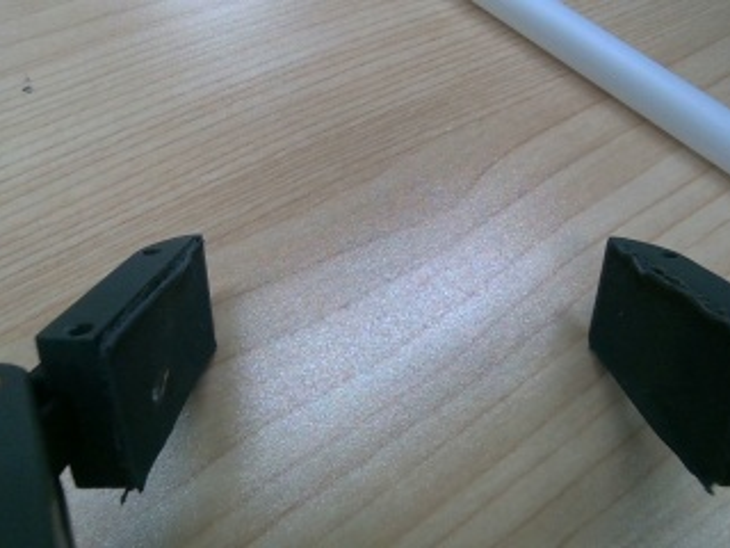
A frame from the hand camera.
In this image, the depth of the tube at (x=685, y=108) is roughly 12.2 cm.
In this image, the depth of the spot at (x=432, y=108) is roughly 12.9 cm.
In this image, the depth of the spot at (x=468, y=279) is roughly 10.8 cm.
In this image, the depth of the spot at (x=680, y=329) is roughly 6.7 cm.
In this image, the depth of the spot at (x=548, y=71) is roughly 13.5 cm.
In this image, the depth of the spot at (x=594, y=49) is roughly 13.0 cm.
